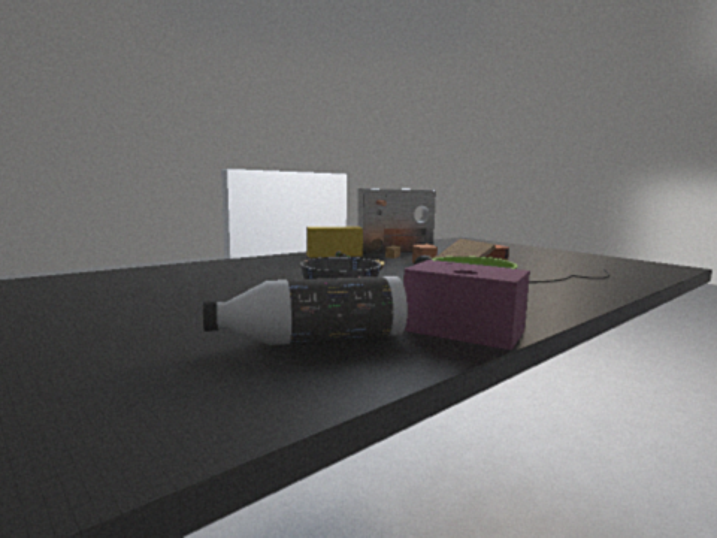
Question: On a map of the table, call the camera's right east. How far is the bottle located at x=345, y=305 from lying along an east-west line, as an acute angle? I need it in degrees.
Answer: 14

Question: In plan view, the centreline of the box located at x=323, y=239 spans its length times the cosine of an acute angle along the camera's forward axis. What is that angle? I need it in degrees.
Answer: 76

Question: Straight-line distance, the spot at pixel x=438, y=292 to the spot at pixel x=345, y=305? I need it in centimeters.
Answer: 10.8

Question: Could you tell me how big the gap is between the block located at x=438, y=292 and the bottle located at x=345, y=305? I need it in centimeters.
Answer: 1.1

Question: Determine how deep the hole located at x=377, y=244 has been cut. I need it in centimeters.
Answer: 0.8

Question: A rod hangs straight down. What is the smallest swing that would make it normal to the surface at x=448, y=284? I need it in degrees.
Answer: 90

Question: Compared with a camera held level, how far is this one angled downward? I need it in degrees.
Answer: 10

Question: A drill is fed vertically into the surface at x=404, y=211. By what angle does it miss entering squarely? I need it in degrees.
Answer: 90

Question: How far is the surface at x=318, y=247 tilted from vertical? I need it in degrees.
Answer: 0

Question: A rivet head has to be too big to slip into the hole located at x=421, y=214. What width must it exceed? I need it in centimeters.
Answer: 4.2

